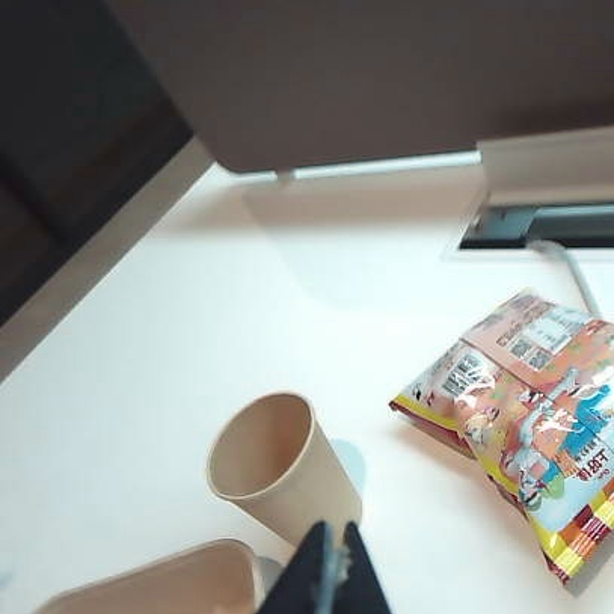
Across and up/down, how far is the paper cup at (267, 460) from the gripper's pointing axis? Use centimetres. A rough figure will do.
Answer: 8 to the left / 26 down
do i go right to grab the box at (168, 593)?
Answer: nope
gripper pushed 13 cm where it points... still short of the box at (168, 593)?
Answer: yep
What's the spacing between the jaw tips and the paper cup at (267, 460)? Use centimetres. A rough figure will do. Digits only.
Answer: 38
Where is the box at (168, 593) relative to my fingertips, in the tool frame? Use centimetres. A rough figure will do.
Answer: 14 to the left / 33 down / 21 forward
